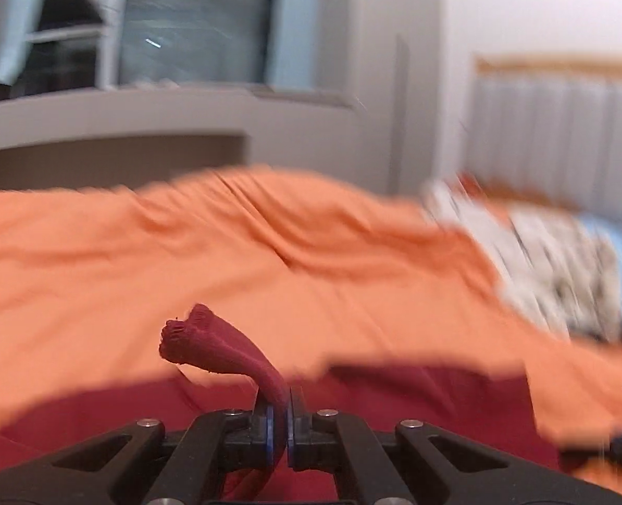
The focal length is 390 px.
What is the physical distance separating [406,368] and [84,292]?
0.474 m

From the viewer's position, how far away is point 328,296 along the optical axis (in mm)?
594

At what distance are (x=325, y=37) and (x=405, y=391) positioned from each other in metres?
1.997

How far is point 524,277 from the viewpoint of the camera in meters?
0.599

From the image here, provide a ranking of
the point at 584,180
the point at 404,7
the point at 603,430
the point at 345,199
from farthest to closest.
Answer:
the point at 404,7 → the point at 584,180 → the point at 345,199 → the point at 603,430

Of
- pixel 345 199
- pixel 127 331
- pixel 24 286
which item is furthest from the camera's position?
pixel 345 199

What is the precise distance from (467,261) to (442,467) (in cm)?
67.2

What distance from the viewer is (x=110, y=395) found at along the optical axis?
0.311m

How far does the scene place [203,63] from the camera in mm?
2231

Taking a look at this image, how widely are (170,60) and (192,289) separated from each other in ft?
7.051

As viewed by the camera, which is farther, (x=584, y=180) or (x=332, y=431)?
(x=584, y=180)

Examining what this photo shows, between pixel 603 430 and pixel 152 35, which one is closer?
pixel 603 430

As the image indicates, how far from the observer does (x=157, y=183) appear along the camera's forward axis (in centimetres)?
165.5

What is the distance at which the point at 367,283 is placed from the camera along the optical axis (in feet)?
2.199

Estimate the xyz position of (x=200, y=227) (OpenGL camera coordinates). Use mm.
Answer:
(-212, 52, -733)

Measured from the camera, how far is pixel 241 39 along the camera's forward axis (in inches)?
89.30

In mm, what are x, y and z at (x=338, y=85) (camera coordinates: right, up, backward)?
(144, 818, -1771)

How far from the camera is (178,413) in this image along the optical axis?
1.018 ft

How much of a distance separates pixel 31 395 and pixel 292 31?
2.155 metres

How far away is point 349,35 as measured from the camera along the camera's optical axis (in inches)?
65.10

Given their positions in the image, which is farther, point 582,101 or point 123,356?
point 582,101

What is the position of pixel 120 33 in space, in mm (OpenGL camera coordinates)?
(-1140, 1427, -1946)

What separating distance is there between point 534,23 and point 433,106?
0.745m
